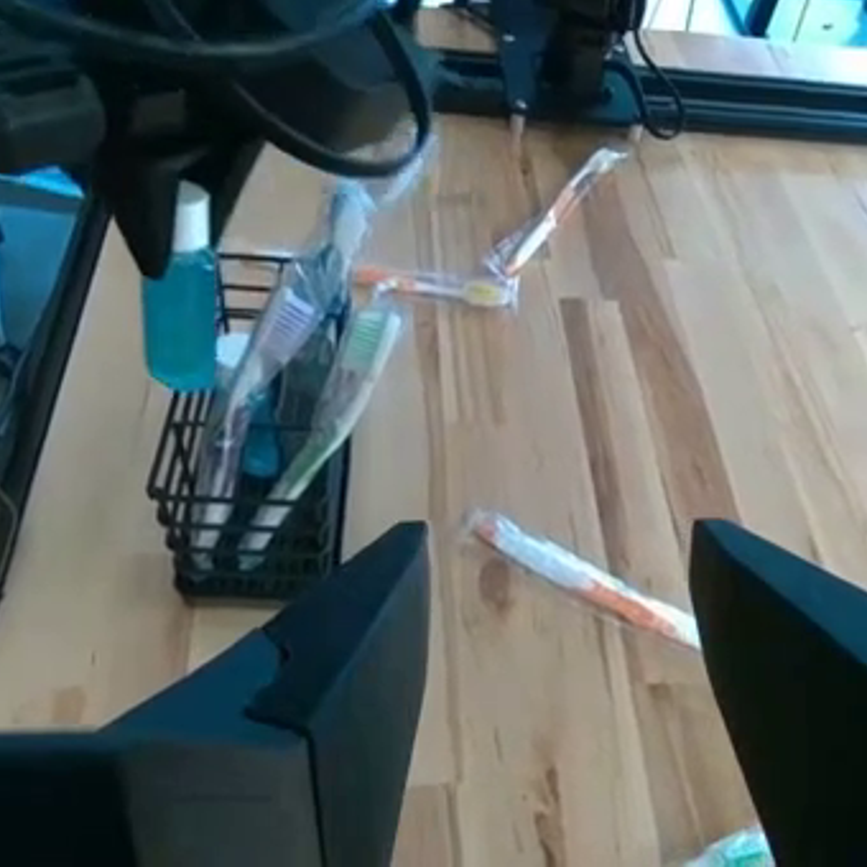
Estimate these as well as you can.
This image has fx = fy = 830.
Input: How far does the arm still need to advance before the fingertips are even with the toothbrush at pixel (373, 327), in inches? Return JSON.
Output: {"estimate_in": 8.1}
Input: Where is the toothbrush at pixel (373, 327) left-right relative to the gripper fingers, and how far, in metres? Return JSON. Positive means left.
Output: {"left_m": 0.057}
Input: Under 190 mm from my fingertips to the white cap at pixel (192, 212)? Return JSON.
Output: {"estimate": false}
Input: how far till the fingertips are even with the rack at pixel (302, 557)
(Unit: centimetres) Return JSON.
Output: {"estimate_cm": 25.3}
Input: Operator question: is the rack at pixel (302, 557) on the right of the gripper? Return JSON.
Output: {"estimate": false}
